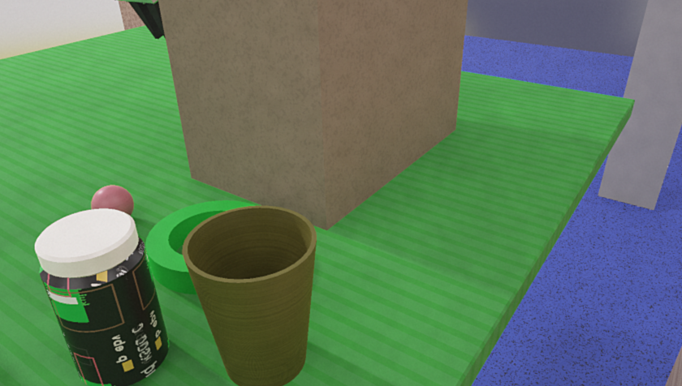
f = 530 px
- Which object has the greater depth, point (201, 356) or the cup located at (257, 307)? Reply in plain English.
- Comparing how far point (201, 356) and the cup located at (257, 307) are from the camera, the farther is point (201, 356).
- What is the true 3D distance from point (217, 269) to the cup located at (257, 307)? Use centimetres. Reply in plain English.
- The 3D distance between point (217, 269) and the cup located at (257, 307) comes to 6.8 centimeters.
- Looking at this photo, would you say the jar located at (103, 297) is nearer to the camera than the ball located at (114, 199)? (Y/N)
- Y
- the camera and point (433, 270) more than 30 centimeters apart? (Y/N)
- Y
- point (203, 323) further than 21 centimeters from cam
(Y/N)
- Y
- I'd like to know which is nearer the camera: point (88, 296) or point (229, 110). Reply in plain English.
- Out of point (88, 296) and point (229, 110), closest to the camera is point (88, 296).
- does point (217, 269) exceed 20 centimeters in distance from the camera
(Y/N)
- Y
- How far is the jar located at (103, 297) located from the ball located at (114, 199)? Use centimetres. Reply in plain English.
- The straight-line distance between the jar located at (103, 297) and the ball located at (114, 199) is 22.3 centimeters.
